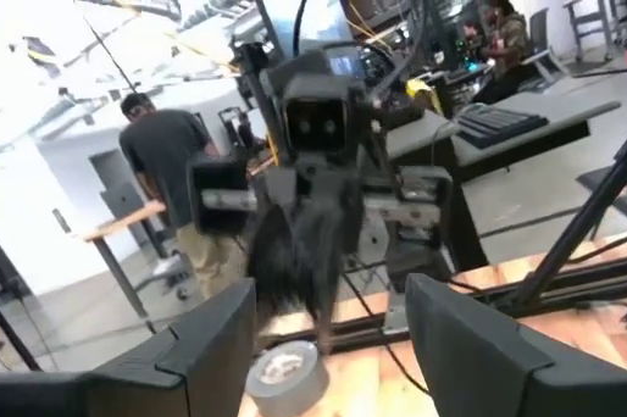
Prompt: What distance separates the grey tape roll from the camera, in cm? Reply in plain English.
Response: Roughly 63.7 centimeters from the viewpoint.

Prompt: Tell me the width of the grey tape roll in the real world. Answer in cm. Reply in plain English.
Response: The grey tape roll: about 12.1 centimeters.

